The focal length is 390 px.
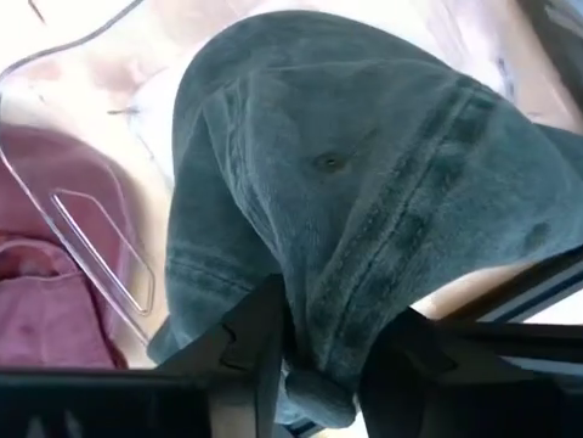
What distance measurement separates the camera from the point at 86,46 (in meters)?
0.251

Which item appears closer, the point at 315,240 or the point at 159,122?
the point at 315,240

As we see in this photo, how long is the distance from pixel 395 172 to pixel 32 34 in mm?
277

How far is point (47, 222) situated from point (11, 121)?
7.5cm

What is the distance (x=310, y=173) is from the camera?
0.097 m

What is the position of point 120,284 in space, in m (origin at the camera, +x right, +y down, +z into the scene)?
(-0.134, 0.051, 0.298)

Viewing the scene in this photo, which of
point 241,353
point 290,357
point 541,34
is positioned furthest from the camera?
point 541,34

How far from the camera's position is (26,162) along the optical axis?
0.876 ft

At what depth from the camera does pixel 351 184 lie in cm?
9.0

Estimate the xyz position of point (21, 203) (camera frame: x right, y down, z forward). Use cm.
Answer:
(-19.6, -1.1, 27.1)

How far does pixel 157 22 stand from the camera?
0.248 meters

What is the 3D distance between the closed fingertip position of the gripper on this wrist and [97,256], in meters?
0.233

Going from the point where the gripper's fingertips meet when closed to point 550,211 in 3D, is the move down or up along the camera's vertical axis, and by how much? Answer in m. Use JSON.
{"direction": "up", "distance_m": 0.022}

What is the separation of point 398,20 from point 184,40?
0.138 meters

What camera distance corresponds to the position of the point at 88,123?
0.265 meters

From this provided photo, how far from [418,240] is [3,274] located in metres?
0.336

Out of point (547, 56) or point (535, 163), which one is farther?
point (547, 56)

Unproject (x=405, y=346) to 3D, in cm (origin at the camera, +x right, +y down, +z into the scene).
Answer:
(1.9, 2.1, 6.6)

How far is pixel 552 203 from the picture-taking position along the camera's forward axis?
91mm

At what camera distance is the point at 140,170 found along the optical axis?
27.5 centimetres

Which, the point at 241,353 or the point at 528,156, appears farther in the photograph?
the point at 528,156

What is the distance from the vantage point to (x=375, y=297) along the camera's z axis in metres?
0.075

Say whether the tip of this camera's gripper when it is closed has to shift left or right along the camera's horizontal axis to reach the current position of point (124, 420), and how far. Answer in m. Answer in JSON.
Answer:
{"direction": "left", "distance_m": 0.018}

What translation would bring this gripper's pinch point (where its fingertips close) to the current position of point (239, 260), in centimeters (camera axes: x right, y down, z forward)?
(-1.8, -0.7, 0.9)

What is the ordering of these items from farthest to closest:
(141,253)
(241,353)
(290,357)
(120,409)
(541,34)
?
(141,253)
(541,34)
(290,357)
(241,353)
(120,409)

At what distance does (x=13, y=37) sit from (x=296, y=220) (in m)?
0.272
